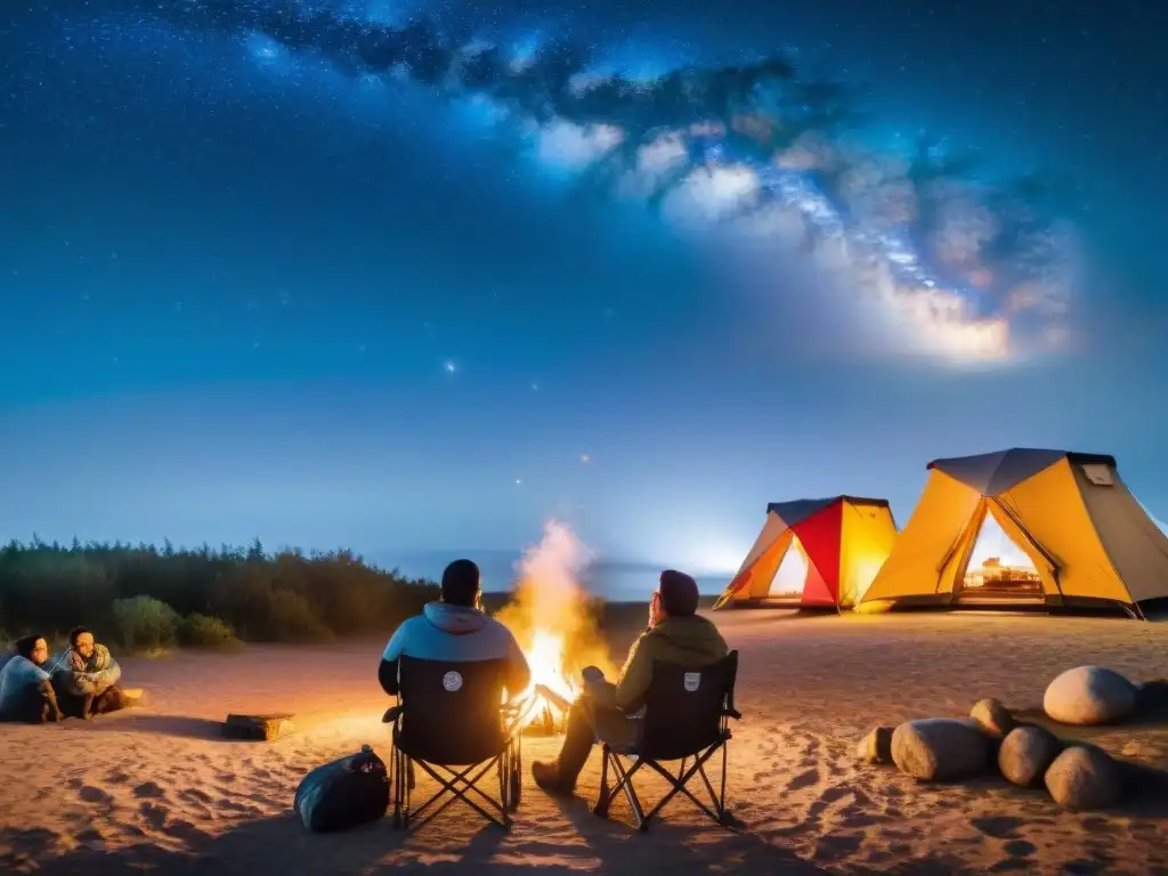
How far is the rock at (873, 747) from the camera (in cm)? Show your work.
Edge pixels: (878, 725), (878, 765)
Actual size ≈ 26.2 cm
Size in pixels = 765 - 725 = 40 px
Focal length ≈ 880 px
Distance = focal length · actual size / size in pixels = 880 · 26.2 / 40 = 576.4 cm
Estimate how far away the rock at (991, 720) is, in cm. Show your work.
Edge pixels: (975, 702), (1010, 731)
Actual size ≈ 28.6 cm
Size in pixels = √((1010 - 975)² + (731 - 702)²) = 45 px
Distance = focal length · actual size / size in pixels = 880 · 28.6 / 45 = 559.3 cm
